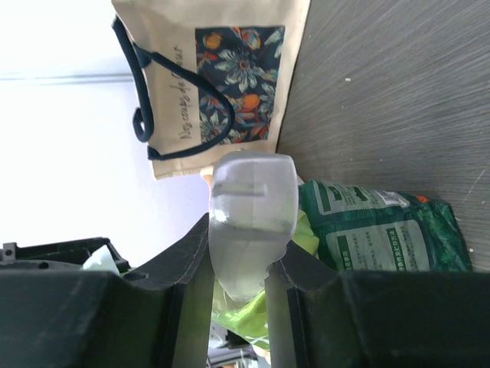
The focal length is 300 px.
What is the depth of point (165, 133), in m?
0.533
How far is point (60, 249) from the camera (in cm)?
30.6
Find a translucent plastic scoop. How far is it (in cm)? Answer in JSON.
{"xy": [251, 207], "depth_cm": 8.8}
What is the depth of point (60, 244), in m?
0.309
